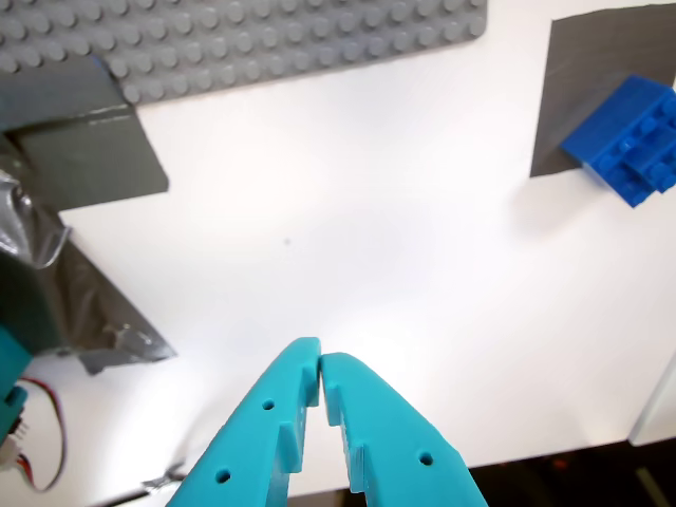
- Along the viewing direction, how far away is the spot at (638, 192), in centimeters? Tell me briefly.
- The estimated depth of the spot at (638, 192) from the camera is 12.8 centimeters.
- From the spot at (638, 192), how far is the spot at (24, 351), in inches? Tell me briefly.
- The distance from the spot at (638, 192) to the spot at (24, 351) is 9.8 inches.
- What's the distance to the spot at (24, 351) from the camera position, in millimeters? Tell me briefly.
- Looking through the camera, the spot at (24, 351) is about 158 millimeters away.
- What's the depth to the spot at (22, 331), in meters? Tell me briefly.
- The camera is separated from the spot at (22, 331) by 0.152 meters.
